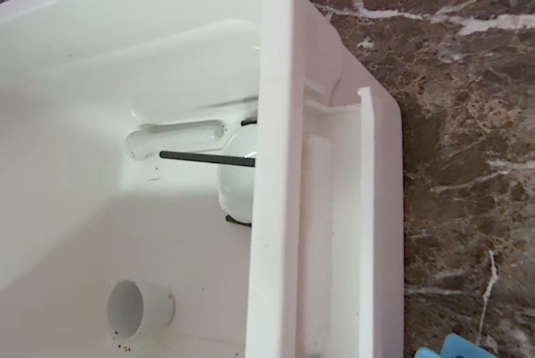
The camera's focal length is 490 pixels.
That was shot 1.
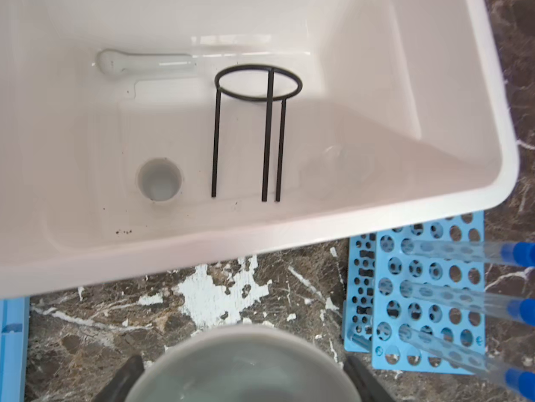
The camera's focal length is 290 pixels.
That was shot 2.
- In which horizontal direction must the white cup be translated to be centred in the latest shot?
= right
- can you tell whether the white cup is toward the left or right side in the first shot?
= left
